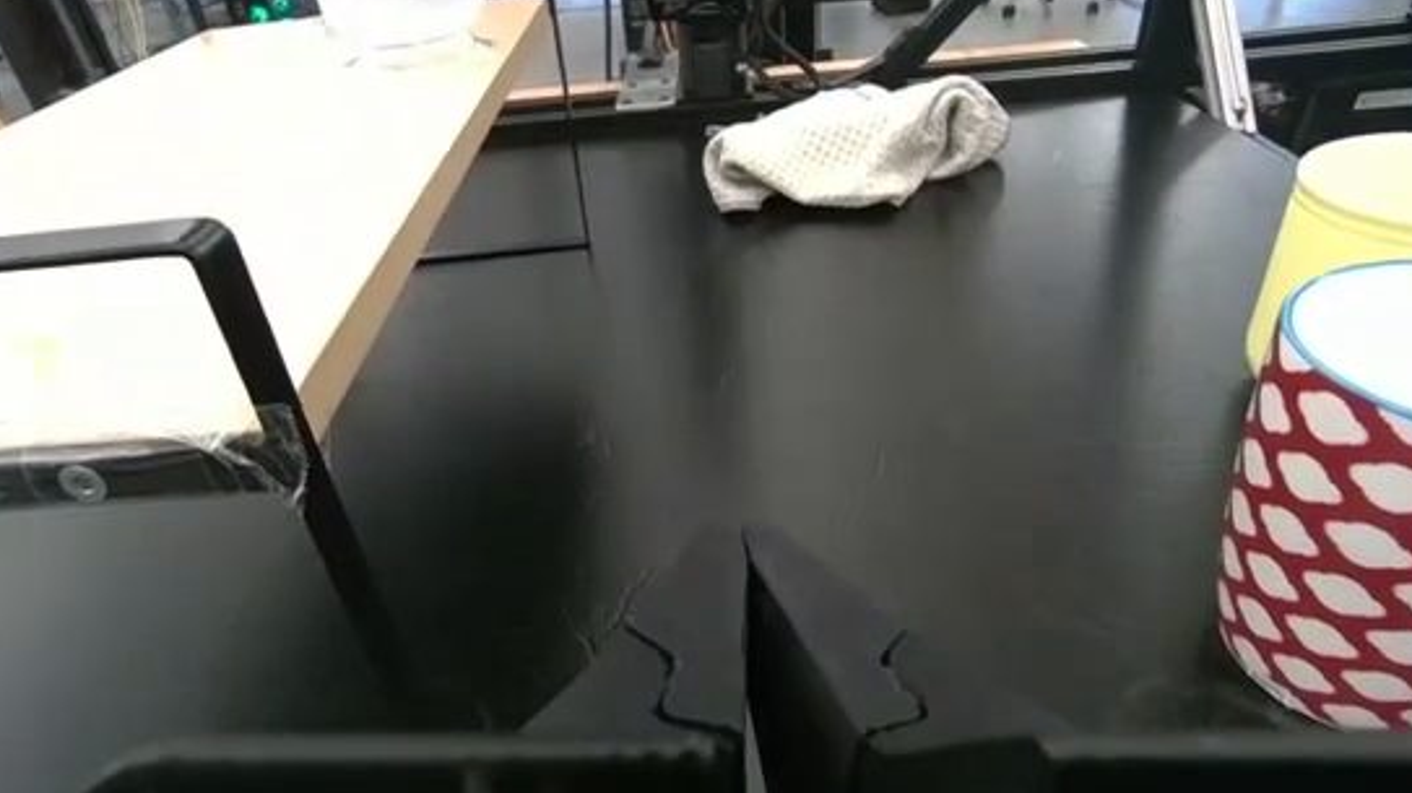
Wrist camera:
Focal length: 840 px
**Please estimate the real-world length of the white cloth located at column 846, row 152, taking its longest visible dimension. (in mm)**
202 mm

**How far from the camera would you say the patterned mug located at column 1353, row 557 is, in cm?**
19.5 cm

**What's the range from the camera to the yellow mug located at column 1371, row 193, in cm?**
30.7 cm

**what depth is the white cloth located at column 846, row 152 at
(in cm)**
53.1 cm

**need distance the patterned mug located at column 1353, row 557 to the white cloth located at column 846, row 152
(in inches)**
15.5 in

